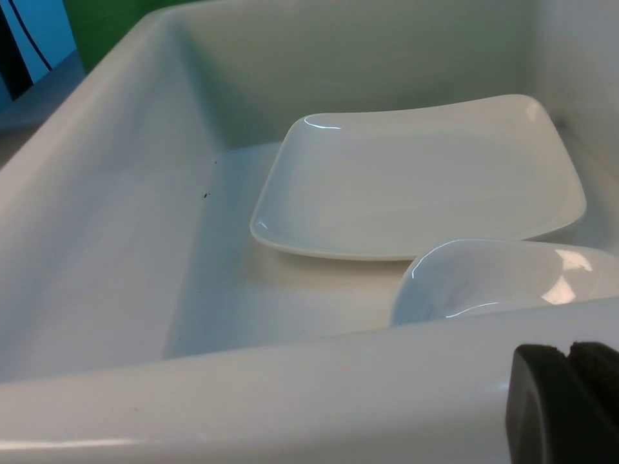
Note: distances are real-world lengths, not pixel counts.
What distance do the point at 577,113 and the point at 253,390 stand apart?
1.501ft

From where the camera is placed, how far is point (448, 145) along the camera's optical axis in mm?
530

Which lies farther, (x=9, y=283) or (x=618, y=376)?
(x=9, y=283)

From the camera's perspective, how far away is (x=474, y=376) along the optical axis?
5.34 inches

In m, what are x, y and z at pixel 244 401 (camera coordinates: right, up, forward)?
(-0.016, -0.041, 0.141)

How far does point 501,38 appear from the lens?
0.550m

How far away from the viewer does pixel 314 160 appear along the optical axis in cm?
54.5

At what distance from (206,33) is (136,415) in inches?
17.93

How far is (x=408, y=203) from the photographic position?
458 millimetres

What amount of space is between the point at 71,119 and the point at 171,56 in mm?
198

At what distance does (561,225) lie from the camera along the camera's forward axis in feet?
1.298

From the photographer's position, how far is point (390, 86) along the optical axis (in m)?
0.572

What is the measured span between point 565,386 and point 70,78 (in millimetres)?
987

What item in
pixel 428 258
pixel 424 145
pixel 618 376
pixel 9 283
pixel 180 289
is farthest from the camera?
pixel 424 145

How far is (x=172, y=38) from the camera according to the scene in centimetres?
51.3

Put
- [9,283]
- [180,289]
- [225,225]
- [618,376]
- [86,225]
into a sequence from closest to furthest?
[618,376] → [9,283] → [86,225] → [180,289] → [225,225]

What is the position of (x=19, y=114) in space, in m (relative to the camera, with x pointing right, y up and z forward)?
(-0.398, 0.162, 0.824)

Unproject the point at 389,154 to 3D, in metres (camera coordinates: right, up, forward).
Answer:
(0.074, 0.071, 0.533)

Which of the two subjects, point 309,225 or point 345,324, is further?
point 309,225

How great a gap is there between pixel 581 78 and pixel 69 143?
40.7 centimetres

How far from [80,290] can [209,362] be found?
15.7 cm

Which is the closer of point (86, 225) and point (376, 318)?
point (86, 225)

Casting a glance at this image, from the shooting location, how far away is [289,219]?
0.466 metres
